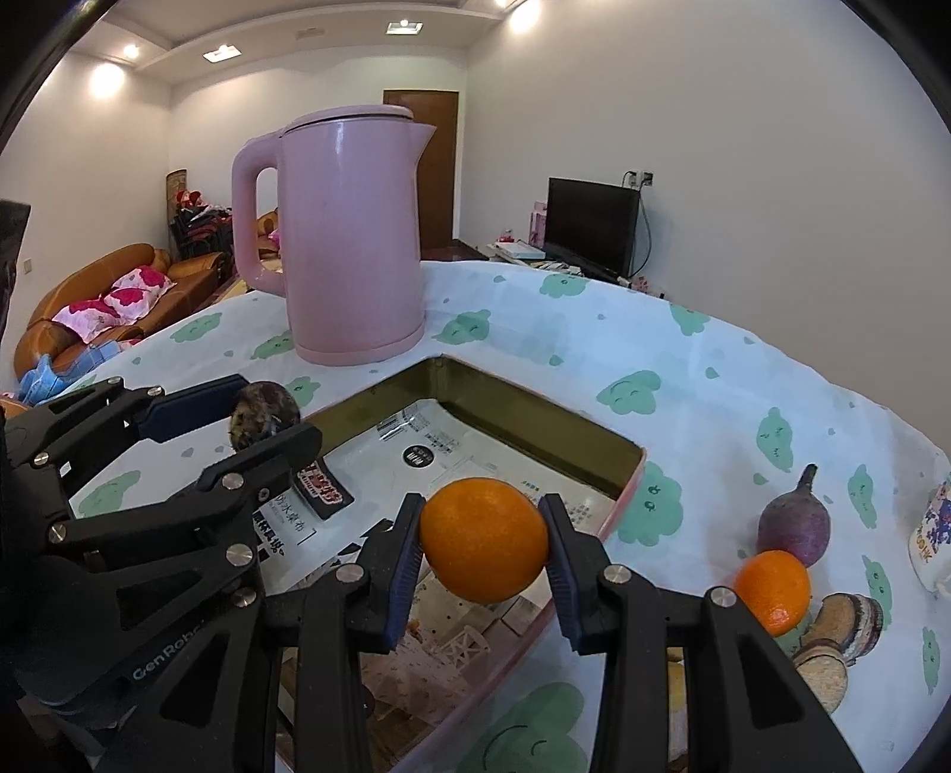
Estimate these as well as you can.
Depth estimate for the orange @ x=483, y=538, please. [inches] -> Approximately 3.7 inches.
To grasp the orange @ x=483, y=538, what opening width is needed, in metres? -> Close to 0.034 metres.
